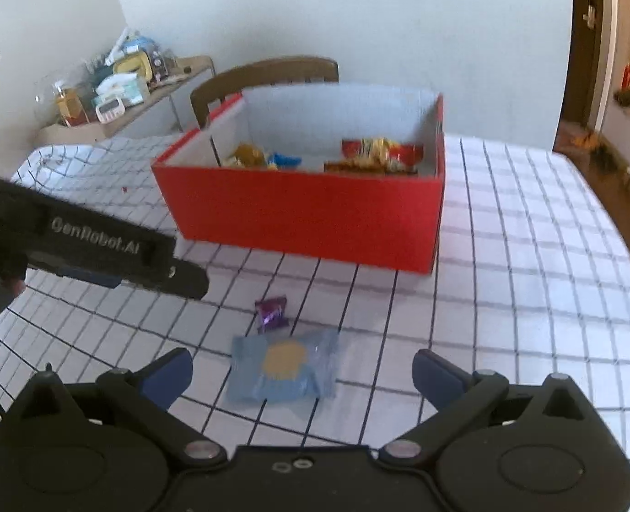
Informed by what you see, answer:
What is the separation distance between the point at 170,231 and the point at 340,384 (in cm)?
28.9

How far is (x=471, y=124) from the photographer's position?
107.9cm

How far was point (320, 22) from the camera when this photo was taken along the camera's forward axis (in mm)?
940

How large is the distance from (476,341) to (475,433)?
224 mm

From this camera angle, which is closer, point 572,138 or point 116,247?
point 116,247

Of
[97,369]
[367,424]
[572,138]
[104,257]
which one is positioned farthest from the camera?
[572,138]

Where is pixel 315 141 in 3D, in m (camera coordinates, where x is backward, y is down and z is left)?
(-0.468, -0.163, -0.001)

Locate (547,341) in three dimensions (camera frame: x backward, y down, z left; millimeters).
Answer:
(-240, 71, -203)

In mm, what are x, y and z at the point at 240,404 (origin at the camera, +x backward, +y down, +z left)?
(-239, 113, 57)

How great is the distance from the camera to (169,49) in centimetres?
107.5

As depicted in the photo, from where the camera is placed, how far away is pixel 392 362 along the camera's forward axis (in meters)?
0.252

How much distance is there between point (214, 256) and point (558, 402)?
0.343 metres

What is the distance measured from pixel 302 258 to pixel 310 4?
3.278ft

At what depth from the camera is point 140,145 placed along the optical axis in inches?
25.12

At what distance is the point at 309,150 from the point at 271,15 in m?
0.822

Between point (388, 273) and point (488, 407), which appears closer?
point (488, 407)

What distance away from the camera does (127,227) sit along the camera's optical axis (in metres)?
0.108

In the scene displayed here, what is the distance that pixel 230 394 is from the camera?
0.246 m

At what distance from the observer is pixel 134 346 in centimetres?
28.5

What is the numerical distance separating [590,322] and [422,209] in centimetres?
20.7

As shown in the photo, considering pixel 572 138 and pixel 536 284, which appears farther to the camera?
pixel 572 138

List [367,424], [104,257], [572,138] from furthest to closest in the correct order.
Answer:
[572,138], [367,424], [104,257]

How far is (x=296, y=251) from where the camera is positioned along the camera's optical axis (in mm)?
341
